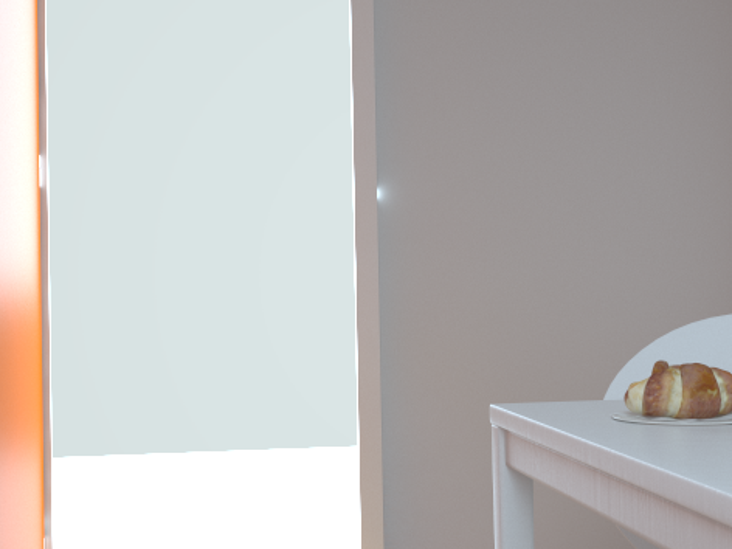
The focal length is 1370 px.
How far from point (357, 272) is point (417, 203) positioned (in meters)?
0.27

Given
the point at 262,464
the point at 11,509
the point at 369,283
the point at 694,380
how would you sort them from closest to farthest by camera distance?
the point at 694,380, the point at 11,509, the point at 369,283, the point at 262,464

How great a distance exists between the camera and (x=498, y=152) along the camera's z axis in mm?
3986

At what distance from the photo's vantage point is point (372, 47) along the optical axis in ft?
12.8

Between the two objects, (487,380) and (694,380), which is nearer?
(694,380)

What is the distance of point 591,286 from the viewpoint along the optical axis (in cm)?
402

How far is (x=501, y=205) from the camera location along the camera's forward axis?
3.98 m

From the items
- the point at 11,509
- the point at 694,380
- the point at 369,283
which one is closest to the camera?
the point at 694,380

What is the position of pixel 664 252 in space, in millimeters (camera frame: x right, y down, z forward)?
(884, -67, 4049)

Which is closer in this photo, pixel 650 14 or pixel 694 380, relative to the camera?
pixel 694 380

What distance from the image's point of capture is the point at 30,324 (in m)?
3.60

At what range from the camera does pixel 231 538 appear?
11046mm

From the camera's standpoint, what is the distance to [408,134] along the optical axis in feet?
13.0

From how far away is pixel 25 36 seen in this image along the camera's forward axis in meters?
3.59

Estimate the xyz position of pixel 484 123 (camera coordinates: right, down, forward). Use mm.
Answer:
(345, -440, 3981)

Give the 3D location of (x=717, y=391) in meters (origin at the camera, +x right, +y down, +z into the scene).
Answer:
(0.37, 0.12, 1.42)

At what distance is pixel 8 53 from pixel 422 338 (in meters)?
1.39

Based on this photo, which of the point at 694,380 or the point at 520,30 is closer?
the point at 694,380

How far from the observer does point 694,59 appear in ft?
13.3

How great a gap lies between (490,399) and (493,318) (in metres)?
0.23

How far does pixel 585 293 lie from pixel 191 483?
10.7 m

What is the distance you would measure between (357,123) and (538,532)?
1294mm

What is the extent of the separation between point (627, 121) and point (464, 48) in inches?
20.9
